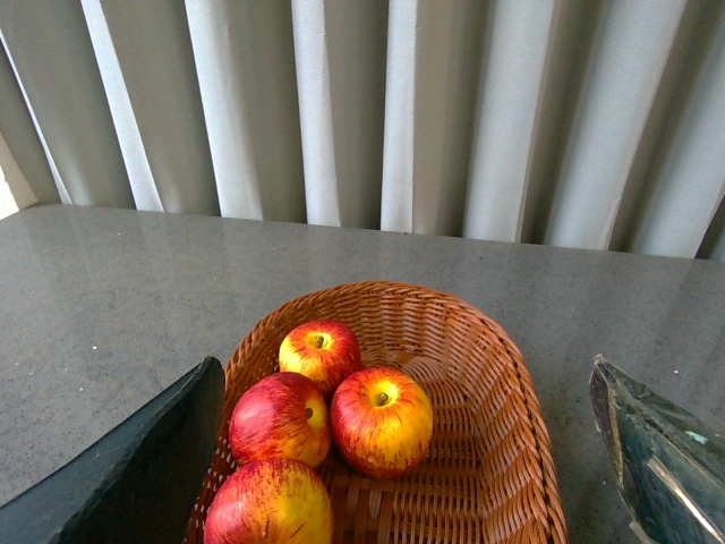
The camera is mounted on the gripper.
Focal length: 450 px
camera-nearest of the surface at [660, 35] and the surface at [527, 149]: The surface at [660, 35]
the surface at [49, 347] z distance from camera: 48.4 cm
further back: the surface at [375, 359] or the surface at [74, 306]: The surface at [74, 306]
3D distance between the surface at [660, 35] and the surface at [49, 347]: 75.5 cm
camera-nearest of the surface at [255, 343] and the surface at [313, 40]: The surface at [255, 343]
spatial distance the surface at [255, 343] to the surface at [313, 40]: 39.4 cm
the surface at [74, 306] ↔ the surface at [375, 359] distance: 38.3 cm
